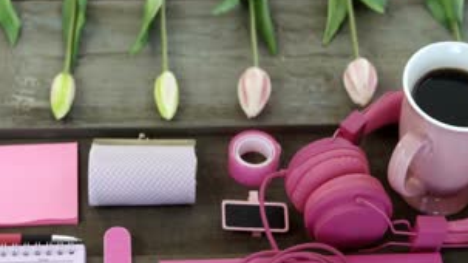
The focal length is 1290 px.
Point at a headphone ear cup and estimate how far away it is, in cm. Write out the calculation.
Pixel: (349, 212)
Edge pixels: (305, 222), (391, 203)
Size in pixels = √((391 - 305)² + (222 - 203)²) = 88 px
Real size ≈ 6.6 cm
Depth = focal length × real size / size in pixels = 1290 × 6.6 / 88 = 96.8 cm
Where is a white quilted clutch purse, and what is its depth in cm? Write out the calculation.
Pixel: (142, 172)
Edge pixels: (88, 174), (195, 170)
Size in pixels = √((195 - 88)² + (174 - 170)²) = 107 px
Real size ≈ 8.3 cm
Depth = focal length × real size / size in pixels = 1290 × 8.3 / 107 = 100.1 cm
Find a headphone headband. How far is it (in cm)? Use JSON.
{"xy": [440, 225], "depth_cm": 97.9}
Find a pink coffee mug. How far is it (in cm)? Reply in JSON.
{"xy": [442, 144], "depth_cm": 95.0}
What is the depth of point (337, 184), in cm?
95.7
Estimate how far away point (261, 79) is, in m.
1.062
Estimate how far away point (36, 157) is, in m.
1.046
